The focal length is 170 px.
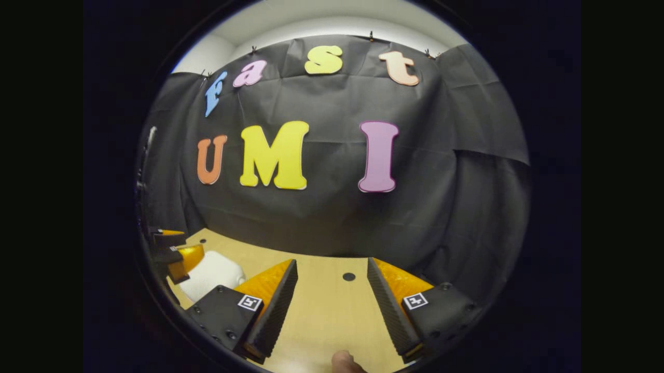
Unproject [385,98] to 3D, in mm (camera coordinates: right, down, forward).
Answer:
(247, -514, 582)

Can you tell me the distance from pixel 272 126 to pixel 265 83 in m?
0.297

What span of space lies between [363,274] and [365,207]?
0.341m

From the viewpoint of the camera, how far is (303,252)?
0.787m

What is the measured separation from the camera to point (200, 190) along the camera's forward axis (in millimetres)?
771

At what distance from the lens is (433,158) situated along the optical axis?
66.4cm

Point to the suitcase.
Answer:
(212,272)

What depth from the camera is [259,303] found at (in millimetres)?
70

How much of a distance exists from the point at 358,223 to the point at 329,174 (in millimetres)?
266

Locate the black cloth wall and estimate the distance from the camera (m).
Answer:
[321,222], 0.724 m

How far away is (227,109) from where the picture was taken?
0.666m

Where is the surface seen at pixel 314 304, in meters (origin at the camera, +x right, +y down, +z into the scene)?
(-0.049, 0.403, 0.495)

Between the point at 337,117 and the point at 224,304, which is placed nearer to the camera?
the point at 224,304

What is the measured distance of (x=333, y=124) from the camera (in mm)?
616

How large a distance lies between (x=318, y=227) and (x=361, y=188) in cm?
26.4

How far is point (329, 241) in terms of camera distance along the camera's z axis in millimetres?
758

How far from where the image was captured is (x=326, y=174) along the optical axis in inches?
25.94

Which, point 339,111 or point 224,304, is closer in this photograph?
point 224,304

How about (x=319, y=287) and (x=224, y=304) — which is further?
(x=319, y=287)
